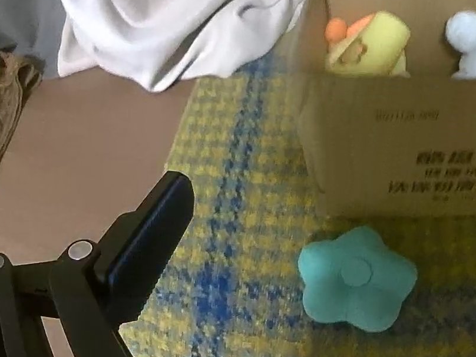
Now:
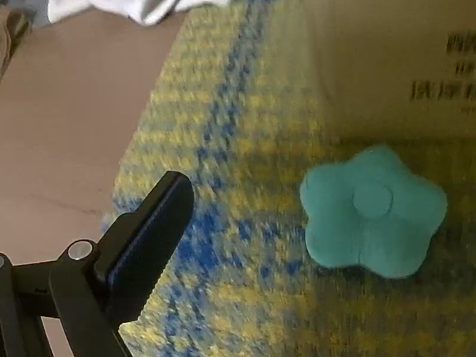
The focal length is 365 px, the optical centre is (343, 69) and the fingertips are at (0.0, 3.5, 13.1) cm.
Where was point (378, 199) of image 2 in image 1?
[360, 272]
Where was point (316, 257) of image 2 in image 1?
[311, 314]
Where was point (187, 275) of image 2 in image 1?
[206, 326]
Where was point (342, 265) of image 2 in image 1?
[332, 321]
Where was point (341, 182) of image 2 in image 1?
[331, 257]
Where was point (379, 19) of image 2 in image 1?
[360, 144]
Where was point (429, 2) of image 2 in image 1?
[401, 133]
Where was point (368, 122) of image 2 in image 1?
[354, 207]
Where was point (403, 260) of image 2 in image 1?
[379, 318]
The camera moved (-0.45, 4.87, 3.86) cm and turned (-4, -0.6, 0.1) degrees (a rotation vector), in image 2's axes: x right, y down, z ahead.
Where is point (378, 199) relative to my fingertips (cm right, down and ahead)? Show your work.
Match in image 1: (360, 272)
Lens distortion: too large to triangulate
Estimated depth ~ 18.1 cm
Right of the camera ~ 1.8 cm
Down from the camera ~ 6.8 cm
From the fingertips = (right, down, depth) - fingertips = (1.8, 6.8, 18.1) - (0.0, 3.5, 13.1) = (1.8, 3.3, 5.0) cm
Between the fingers? no
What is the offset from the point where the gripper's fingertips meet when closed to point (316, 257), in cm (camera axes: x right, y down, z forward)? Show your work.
Match in image 1: (311, 314)
Lens distortion: too large to triangulate
Estimated depth ~ 16.6 cm
Right of the camera ~ -1.4 cm
Down from the camera ~ 9.5 cm
From the fingertips = (right, down, depth) - fingertips = (-1.4, 9.5, 16.6) - (0.0, 3.5, 13.1) = (-1.4, 6.0, 3.5) cm
Between the fingers? no
